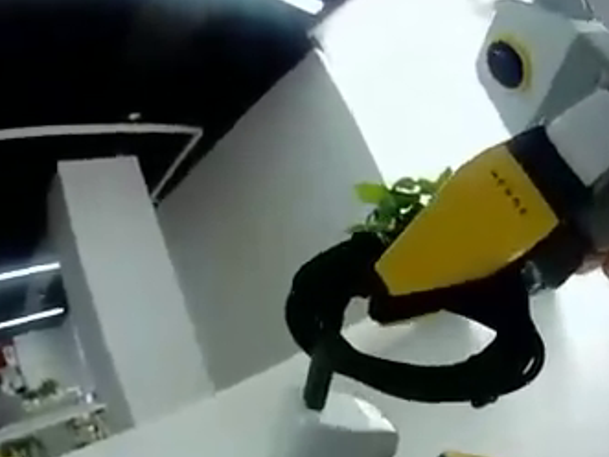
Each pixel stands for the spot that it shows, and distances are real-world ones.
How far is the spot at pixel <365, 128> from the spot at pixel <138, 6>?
157 centimetres
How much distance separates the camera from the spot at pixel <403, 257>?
10 centimetres
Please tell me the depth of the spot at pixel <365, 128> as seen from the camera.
243 centimetres
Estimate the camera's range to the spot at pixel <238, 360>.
339 centimetres
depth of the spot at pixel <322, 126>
262 centimetres
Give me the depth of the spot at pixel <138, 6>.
188 centimetres
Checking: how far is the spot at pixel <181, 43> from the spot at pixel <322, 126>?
111 centimetres
